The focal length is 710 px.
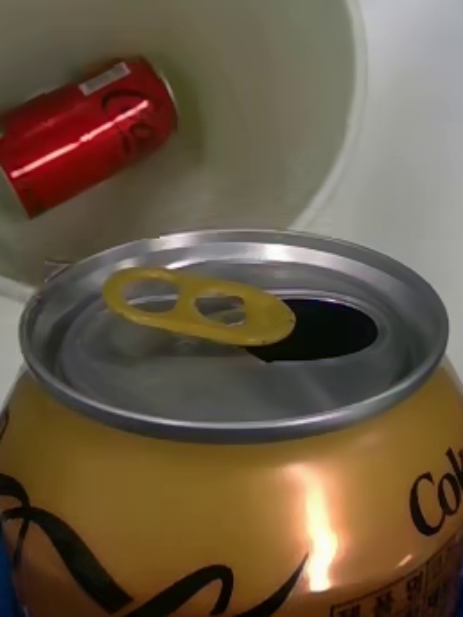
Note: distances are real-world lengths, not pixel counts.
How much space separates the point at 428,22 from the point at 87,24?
0.307 metres

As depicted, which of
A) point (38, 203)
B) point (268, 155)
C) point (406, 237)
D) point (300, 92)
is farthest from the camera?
point (406, 237)

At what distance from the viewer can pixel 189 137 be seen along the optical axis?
0.473m

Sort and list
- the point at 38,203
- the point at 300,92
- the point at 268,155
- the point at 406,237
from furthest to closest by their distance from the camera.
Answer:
1. the point at 406,237
2. the point at 38,203
3. the point at 268,155
4. the point at 300,92

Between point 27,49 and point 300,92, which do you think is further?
point 27,49

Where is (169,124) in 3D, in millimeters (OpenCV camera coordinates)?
(-39, -116, 437)

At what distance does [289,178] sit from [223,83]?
0.107 m

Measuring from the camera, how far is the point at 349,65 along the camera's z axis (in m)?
0.289

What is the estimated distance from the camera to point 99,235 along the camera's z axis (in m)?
0.477

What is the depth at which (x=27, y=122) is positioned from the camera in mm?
419

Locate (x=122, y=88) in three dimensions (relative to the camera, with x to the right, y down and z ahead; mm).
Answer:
(-68, -137, 429)

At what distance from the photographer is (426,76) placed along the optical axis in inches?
22.14

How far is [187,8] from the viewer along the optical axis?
378 mm

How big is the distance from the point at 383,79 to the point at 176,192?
0.668 ft

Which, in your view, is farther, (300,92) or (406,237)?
(406,237)

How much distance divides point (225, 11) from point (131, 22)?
0.254 feet

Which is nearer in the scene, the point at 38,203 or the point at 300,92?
the point at 300,92

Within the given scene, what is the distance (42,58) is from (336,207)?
0.783ft

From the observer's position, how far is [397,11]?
1.845 ft

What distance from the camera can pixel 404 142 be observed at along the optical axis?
552 millimetres

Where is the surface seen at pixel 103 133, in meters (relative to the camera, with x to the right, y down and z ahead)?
(-0.078, -0.107, 0.423)

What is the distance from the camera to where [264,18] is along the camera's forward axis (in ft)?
1.111
